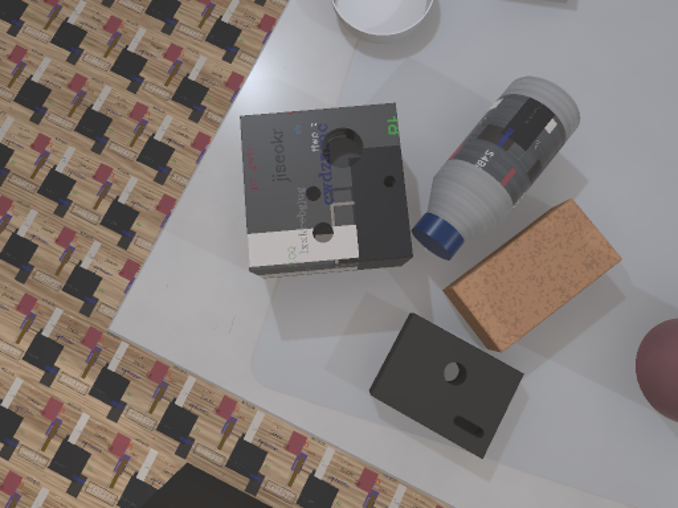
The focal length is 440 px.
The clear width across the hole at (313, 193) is 9 millimeters.
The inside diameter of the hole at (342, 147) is 25 millimeters.
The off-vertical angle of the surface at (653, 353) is 0°.
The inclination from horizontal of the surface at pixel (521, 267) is 0°.
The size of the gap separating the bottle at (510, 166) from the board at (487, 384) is 39 millimeters.
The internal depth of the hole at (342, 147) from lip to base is 14 millimeters.
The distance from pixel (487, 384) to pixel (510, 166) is 130 millimeters.
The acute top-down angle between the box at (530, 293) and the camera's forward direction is 55°.
